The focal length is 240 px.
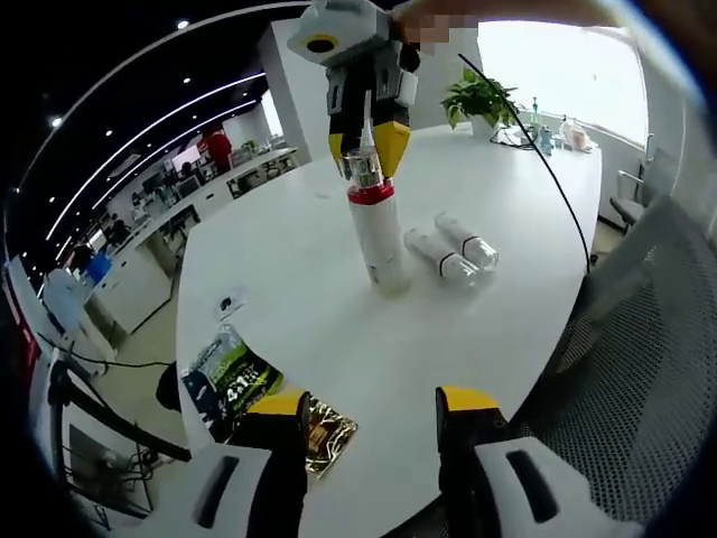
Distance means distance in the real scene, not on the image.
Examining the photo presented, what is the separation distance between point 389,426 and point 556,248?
0.33 meters

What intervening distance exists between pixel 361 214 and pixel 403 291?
107 millimetres

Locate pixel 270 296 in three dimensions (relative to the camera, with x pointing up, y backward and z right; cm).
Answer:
(-1.9, -32.8, -14.7)

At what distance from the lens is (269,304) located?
0.32 meters

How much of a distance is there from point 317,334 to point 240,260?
295mm

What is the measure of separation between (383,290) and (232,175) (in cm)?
265.3

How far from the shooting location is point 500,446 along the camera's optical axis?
59mm

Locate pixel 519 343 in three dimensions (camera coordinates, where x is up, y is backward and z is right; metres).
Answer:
(-0.059, -0.194, 0.147)

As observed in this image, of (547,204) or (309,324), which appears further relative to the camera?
(547,204)

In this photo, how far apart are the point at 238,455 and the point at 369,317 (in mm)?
218

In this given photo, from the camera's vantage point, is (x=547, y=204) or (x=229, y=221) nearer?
(x=547, y=204)

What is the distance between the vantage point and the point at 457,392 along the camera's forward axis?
0.10 meters

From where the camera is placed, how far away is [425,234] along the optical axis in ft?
1.02

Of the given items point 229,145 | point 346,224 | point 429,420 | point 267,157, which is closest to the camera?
point 429,420

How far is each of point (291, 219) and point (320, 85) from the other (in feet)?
8.53

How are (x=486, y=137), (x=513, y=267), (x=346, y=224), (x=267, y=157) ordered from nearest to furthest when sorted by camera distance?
(x=513, y=267) < (x=346, y=224) < (x=486, y=137) < (x=267, y=157)

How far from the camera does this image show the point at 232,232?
1.902 feet

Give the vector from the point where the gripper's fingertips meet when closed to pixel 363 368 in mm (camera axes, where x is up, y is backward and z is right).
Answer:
(-31, -94, -4)

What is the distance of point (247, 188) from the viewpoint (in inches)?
135.83

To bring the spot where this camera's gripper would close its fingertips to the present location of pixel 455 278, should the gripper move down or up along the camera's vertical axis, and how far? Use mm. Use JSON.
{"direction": "up", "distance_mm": 56}

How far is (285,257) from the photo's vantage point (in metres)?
0.40

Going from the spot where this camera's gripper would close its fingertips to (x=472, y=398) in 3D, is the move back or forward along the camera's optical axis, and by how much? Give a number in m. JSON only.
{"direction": "back", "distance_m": 0.026}

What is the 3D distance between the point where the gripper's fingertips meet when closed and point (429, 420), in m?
0.09

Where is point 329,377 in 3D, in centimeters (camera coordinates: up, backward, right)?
(-9.1, -21.7, -3.9)

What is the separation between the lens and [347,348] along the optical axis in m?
0.24

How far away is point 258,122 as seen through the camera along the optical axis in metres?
4.35

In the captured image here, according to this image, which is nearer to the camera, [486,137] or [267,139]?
[486,137]
